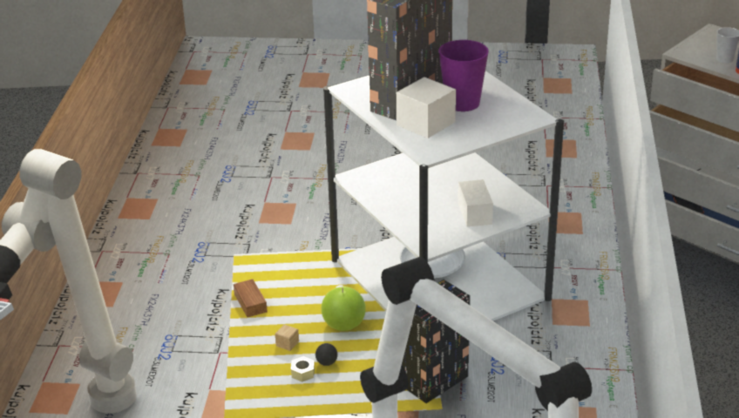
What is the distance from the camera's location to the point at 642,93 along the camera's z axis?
2622mm

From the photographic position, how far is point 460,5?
12.166 feet

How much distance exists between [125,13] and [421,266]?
1.321m

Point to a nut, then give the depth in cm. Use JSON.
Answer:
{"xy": [302, 369], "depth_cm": 224.3}

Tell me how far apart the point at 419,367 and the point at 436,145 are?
0.372 m

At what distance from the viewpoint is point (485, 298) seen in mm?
2424

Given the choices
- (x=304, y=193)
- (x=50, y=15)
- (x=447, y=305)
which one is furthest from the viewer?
(x=50, y=15)

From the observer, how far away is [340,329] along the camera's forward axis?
2.339m

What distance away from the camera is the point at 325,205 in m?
2.713

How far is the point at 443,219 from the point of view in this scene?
7.583 ft

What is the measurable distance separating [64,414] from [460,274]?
30.87 inches

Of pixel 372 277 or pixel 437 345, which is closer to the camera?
pixel 437 345

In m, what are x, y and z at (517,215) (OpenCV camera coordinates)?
(0.264, 0.012, 2.315)

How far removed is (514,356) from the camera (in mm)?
1733

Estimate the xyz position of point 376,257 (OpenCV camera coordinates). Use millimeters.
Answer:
(13, 95, 2541)

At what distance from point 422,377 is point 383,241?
47.4 centimetres

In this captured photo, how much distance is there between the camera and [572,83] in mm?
3141

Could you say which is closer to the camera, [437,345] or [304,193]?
[437,345]
